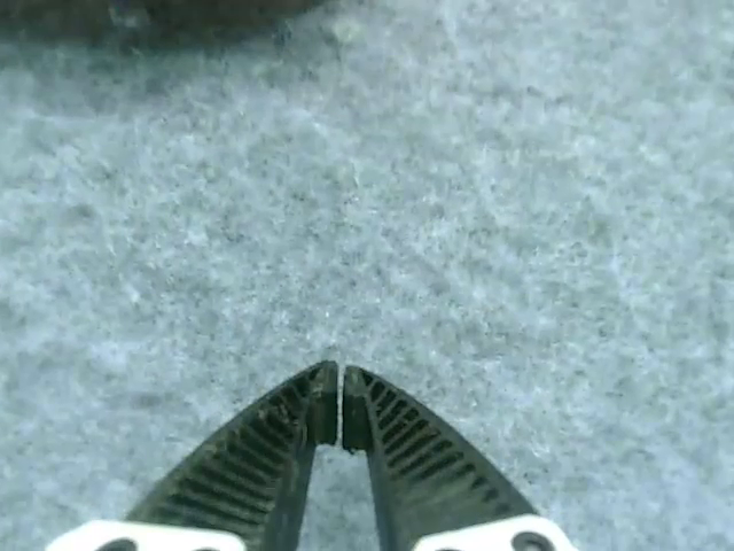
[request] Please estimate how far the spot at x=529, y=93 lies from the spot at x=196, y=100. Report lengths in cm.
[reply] Approximately 9.5 centimetres
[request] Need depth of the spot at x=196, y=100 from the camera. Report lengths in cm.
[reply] Approximately 15.0 centimetres
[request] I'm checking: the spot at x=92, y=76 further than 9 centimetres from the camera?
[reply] Yes
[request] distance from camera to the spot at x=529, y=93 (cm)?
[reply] Approximately 14.7 centimetres
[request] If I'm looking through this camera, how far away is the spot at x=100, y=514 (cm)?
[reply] Approximately 13.3 centimetres
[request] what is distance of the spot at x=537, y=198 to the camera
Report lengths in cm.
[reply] Approximately 14.2 centimetres
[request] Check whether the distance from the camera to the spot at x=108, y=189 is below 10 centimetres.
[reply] No
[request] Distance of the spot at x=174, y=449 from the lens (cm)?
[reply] Approximately 13.5 centimetres
